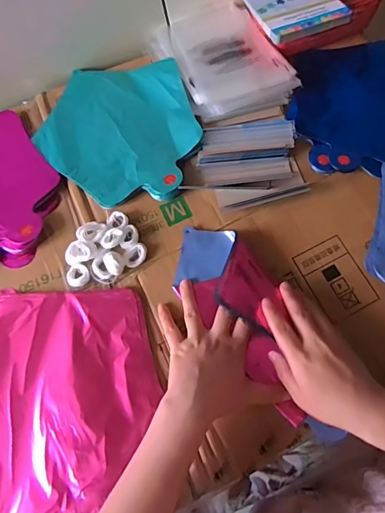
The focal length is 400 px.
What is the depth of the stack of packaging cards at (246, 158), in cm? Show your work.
Edges: (185, 188), (308, 188)
Real size ≈ 16.0 cm
Size in pixels = 308 - 185 = 123 px
Distance = focal length * real size / size in pixels = 400 * 16.0 / 123 = 52.0 cm
